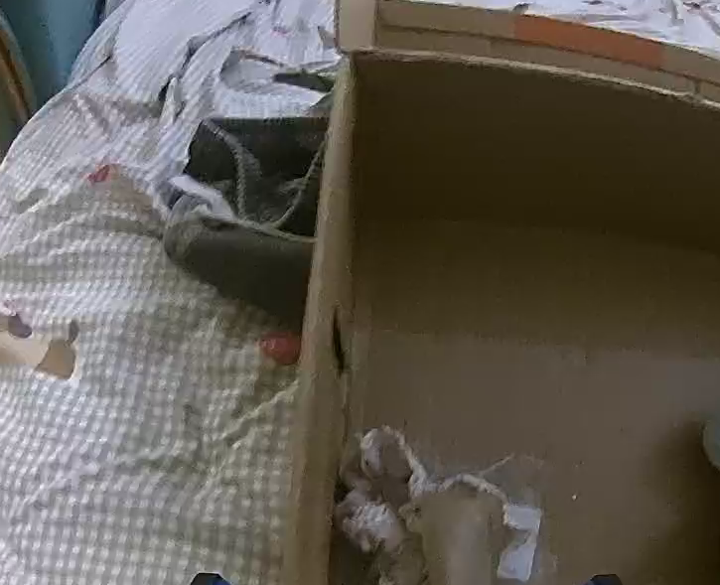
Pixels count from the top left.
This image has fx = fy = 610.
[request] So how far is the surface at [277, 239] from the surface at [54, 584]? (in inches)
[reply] around 7.4 in
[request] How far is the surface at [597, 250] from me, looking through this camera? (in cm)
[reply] around 28.1 cm
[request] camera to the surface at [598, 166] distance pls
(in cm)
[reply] around 23.7 cm
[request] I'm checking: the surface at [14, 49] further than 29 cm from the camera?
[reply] yes
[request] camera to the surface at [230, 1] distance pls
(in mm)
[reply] around 601 mm
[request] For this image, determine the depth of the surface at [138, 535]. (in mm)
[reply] around 224 mm
